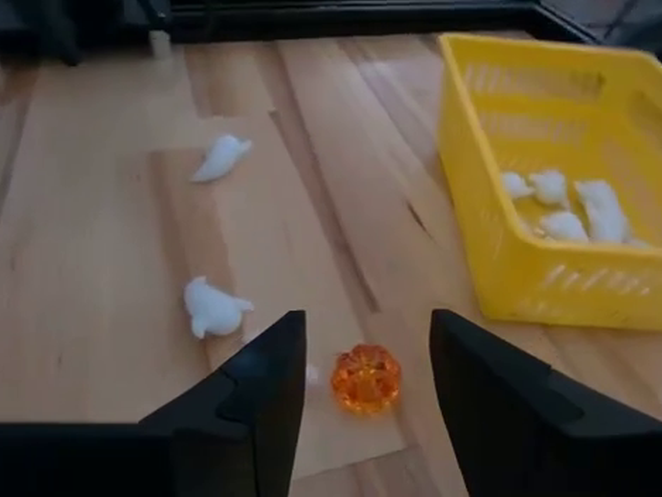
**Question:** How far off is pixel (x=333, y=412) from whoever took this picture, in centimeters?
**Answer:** roughly 15.0 centimeters

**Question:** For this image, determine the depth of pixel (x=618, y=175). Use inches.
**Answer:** roughly 9.4 inches

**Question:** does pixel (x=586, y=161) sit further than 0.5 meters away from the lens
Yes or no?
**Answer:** no

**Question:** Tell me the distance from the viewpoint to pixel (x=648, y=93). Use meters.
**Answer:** roughly 0.230 meters

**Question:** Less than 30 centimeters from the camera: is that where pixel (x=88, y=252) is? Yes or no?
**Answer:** yes

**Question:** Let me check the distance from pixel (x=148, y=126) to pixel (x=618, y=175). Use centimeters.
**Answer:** roughly 25.2 centimeters

